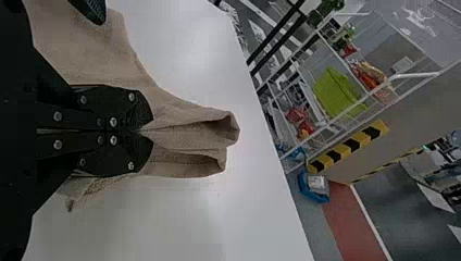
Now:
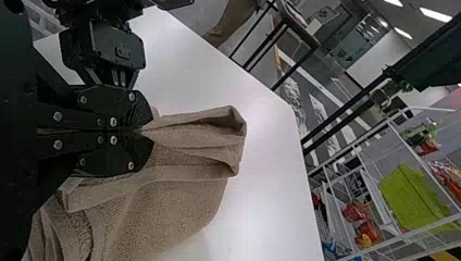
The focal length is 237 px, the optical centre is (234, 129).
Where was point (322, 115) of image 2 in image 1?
[262, 40]
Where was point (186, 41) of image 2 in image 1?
out of view
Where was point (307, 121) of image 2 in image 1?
[249, 46]
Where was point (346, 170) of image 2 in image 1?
[287, 83]
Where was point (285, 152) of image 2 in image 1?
[227, 51]
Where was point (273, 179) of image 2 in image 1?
[219, 68]
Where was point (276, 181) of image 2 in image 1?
[222, 69]
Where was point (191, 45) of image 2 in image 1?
out of view
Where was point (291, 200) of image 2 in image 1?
[236, 83]
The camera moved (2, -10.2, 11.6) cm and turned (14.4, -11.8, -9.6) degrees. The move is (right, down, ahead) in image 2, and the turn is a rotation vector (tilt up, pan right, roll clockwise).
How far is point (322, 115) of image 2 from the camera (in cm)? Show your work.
Match in image 1: (262, 40)
Lens distortion: small
Corrected for the turn = (262, 40) rotated by (-14.4, 11.8, 9.6) degrees = (320, 110)
Shift in y = 110 − 115 = -5 px, too small to triangulate
Estimated depth ≈ 430.1 cm
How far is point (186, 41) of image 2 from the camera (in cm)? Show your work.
Match in image 1: out of view, so can't triangulate
Estimated depth ≈ 66.1 cm
